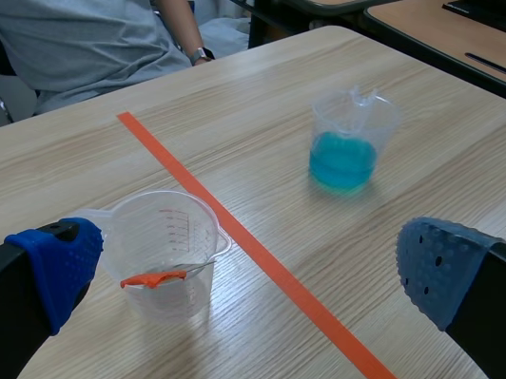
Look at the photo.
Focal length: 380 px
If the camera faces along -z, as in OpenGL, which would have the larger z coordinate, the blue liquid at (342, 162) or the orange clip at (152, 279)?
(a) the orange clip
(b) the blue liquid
a
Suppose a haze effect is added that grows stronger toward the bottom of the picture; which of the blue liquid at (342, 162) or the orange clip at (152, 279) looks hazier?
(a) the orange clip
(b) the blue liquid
a
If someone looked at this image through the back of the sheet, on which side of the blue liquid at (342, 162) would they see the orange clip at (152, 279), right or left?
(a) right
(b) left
a
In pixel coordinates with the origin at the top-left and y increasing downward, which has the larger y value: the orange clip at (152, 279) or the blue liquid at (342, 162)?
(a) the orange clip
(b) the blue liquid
a
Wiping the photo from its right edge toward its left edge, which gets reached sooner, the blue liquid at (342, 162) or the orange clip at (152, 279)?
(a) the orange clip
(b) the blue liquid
b
